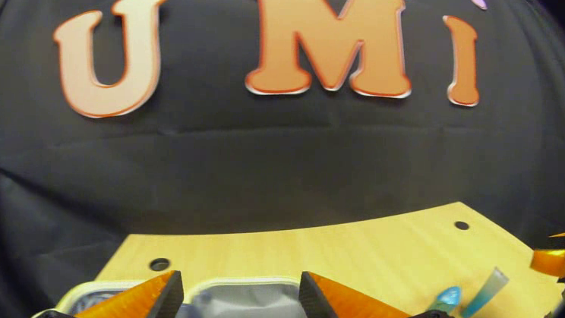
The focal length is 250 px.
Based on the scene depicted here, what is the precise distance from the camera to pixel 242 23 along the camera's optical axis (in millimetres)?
396

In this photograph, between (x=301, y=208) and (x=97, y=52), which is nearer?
(x=97, y=52)

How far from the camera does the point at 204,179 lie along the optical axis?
0.54 m

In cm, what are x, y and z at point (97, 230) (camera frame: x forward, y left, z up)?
(54.3, 54.7, -24.2)

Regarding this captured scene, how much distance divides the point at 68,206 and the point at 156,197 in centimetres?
30.4

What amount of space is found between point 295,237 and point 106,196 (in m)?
0.51

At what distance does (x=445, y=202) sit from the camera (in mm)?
673

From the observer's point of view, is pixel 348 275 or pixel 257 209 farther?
pixel 257 209

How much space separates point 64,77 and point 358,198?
2.676ft

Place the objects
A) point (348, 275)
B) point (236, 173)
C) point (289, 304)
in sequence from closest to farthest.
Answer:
point (289, 304) < point (348, 275) < point (236, 173)

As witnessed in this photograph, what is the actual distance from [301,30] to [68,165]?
661 millimetres

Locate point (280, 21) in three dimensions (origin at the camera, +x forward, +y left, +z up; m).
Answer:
(0.403, -0.009, 0.302)

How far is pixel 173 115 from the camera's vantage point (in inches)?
18.03

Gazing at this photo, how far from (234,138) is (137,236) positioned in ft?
1.39

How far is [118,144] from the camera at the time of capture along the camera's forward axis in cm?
46.3

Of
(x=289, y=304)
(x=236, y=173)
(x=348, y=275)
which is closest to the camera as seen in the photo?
(x=289, y=304)

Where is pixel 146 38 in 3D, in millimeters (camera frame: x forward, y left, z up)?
(370, 252, 279)

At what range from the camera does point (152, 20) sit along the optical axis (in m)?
0.35

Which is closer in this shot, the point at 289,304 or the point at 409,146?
the point at 289,304

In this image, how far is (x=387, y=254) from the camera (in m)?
0.49

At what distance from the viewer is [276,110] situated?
487 millimetres

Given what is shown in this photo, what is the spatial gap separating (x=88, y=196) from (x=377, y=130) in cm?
76.4

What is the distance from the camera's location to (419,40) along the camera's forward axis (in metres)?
0.43
